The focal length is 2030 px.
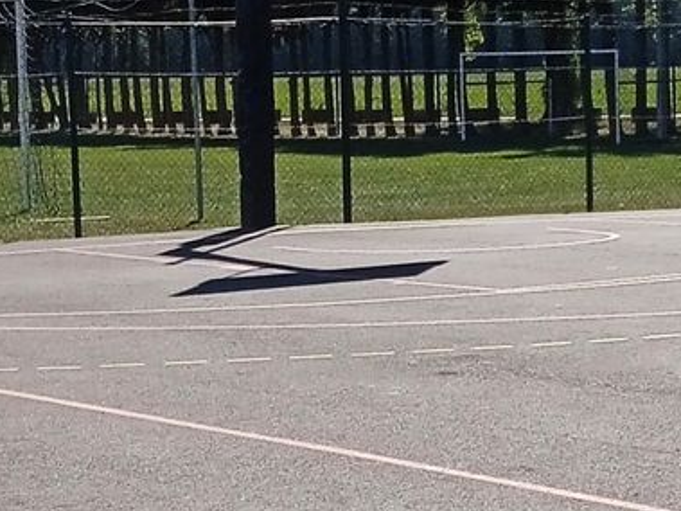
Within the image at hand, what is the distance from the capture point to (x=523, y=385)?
9858 millimetres

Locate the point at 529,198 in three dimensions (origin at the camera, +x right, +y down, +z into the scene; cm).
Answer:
(238, -71, 2558)

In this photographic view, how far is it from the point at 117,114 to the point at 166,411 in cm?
4852

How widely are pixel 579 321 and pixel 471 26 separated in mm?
24043

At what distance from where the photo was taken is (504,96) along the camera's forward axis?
52716 millimetres

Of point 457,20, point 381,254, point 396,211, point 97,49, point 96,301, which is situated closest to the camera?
point 96,301

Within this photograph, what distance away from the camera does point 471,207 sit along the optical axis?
23679 millimetres

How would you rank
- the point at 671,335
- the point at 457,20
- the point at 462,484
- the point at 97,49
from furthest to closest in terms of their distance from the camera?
the point at 97,49 → the point at 457,20 → the point at 671,335 → the point at 462,484

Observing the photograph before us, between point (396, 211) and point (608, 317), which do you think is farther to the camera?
point (396, 211)

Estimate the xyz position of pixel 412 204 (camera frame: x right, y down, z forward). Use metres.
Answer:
(0.86, -0.61, 24.31)

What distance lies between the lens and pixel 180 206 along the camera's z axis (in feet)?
79.4

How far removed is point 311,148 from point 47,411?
33.1 metres

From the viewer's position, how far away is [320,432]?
869 centimetres

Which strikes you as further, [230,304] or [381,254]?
[381,254]

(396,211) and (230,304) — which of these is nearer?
(230,304)

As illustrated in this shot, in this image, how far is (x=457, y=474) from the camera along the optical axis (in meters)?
7.75

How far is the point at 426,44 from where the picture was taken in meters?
39.4

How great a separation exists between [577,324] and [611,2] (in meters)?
22.3

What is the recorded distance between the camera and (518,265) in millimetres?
15798

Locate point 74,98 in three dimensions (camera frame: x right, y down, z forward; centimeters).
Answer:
(-256, -151, 1956)

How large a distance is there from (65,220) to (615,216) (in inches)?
232

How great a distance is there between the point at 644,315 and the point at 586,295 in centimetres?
118

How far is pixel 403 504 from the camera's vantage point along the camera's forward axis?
722 cm
